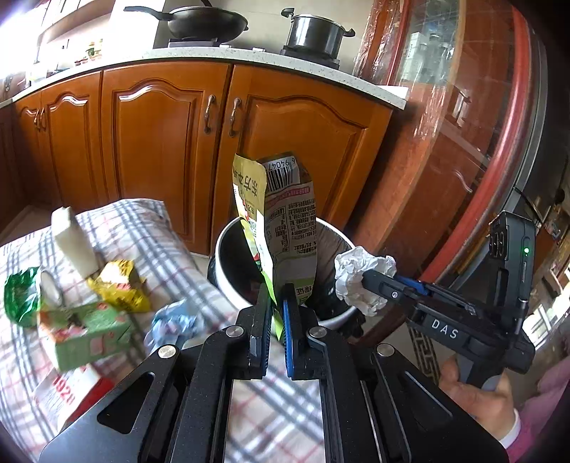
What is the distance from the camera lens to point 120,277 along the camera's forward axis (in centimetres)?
17.0

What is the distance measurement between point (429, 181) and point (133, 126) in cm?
87.6

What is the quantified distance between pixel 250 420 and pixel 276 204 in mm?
178

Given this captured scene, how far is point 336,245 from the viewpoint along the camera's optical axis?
34.5 cm

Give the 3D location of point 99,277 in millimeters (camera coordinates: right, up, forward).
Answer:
(-180, -44, 171)

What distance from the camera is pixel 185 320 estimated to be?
169 mm

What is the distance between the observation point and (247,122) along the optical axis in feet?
1.772

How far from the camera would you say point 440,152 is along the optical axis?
0.414 metres

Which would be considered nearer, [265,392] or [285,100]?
[265,392]

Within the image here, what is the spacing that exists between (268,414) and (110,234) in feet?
0.960

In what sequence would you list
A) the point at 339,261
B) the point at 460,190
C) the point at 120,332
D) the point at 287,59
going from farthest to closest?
the point at 460,190 > the point at 287,59 > the point at 339,261 > the point at 120,332

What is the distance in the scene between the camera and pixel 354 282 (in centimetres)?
19.2

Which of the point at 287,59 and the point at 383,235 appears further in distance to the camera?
the point at 383,235

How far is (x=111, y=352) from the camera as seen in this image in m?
0.134

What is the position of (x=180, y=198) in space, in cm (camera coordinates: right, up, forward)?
(-31.9, 12.0, 68.9)

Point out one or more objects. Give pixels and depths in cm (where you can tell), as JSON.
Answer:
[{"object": "green packet", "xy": [19, 295]}, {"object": "paper ball", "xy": [359, 277], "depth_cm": 19.1}, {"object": "blue crumpled scrap", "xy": [174, 324], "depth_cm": 15.7}, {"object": "yellow wrapper", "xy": [117, 285], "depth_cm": 16.7}, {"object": "green carton", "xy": [89, 334]}, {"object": "white-rimmed trash bin", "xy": [224, 285], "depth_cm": 22.8}]

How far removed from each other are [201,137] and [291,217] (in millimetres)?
573

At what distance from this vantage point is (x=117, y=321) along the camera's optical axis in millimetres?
148
